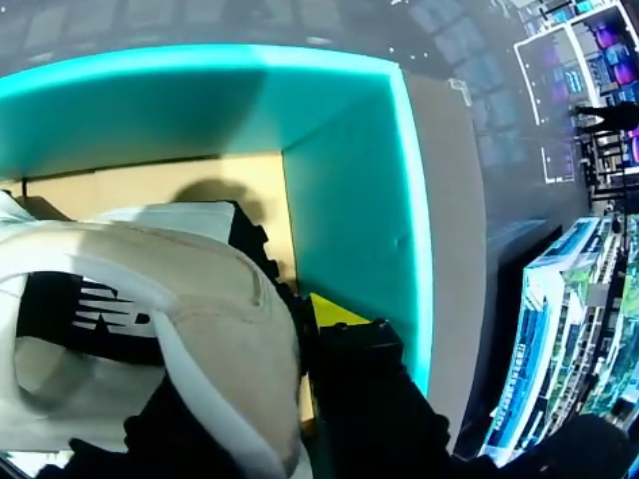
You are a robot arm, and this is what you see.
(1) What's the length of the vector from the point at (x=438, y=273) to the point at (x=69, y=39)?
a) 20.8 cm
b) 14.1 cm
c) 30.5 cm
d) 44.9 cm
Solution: d) 44.9 cm
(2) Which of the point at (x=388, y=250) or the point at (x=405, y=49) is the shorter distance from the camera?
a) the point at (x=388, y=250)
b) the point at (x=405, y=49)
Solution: a) the point at (x=388, y=250)
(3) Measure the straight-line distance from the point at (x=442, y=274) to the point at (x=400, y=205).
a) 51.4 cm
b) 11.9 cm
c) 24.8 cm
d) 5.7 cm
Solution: c) 24.8 cm
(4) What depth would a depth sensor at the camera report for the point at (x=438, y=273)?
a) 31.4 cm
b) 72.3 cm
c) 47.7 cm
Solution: a) 31.4 cm
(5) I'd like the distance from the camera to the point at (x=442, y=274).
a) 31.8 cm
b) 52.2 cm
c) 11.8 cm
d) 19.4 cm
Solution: a) 31.8 cm
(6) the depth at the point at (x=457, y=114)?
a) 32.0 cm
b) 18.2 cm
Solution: a) 32.0 cm
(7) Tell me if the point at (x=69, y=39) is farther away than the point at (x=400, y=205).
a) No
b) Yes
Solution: b) Yes
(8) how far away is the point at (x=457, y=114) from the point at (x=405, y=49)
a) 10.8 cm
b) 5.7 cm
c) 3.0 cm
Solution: a) 10.8 cm
